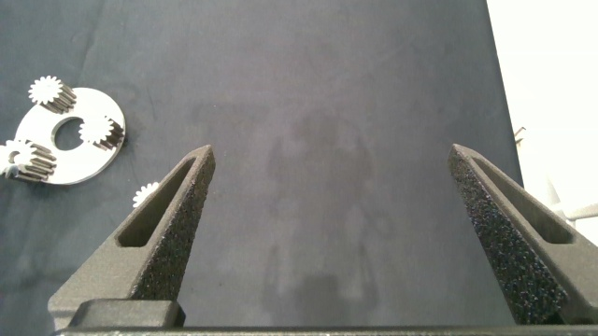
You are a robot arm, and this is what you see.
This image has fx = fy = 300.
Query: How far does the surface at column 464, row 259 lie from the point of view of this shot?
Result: Approx. 36.4 centimeters.
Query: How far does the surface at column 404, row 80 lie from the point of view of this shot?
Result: Approx. 43.9 centimeters.
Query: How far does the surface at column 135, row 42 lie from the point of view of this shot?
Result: Approx. 46.1 centimeters.
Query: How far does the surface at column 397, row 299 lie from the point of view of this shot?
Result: Approx. 35.0 centimeters.
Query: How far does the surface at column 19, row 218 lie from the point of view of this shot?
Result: Approx. 37.9 centimeters.
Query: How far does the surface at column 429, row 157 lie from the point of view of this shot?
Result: Approx. 40.3 centimeters.
